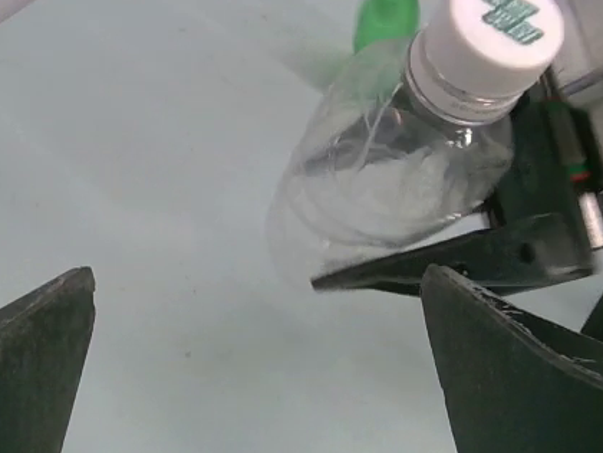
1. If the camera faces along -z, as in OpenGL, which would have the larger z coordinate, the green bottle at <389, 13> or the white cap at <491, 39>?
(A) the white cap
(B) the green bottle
A
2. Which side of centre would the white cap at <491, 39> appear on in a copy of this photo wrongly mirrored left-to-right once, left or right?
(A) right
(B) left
B
